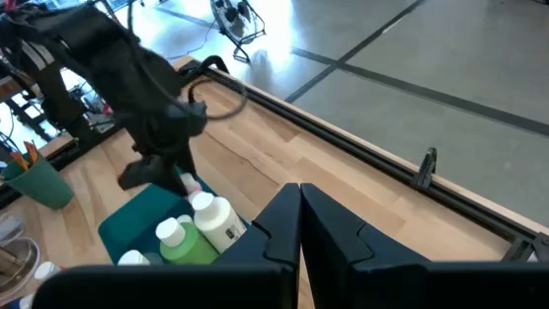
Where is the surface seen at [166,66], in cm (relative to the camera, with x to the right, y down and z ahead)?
(-12.4, -10.1, 36.5)

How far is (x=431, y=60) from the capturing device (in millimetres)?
2038

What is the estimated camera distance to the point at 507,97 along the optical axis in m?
1.67

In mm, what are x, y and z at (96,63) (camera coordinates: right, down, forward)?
(-201, -103, 358)

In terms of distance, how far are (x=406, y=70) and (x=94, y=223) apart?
6.442 feet

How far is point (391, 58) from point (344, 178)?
1.88 m

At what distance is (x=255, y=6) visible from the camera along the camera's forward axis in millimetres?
3595

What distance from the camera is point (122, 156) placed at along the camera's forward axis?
789 millimetres

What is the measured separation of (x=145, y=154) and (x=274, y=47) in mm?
2502

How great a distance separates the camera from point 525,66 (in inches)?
70.00

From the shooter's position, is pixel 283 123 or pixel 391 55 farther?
pixel 391 55

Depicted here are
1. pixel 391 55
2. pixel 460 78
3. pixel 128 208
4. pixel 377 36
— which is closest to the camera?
pixel 128 208

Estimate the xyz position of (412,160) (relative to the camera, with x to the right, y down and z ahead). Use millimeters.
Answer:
(671, 28, 1563)

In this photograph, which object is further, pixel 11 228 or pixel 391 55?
pixel 391 55

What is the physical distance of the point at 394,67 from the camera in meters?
2.09

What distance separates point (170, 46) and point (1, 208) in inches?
116.46

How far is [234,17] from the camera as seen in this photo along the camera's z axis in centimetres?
262.6

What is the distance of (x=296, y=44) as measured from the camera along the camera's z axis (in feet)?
8.78

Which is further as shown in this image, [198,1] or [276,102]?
[198,1]

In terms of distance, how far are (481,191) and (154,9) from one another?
4703mm

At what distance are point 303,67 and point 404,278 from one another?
2.46 meters

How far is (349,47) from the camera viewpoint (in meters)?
2.42

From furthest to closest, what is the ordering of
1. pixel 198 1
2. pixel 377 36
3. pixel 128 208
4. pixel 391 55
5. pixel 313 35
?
pixel 198 1, pixel 313 35, pixel 377 36, pixel 391 55, pixel 128 208
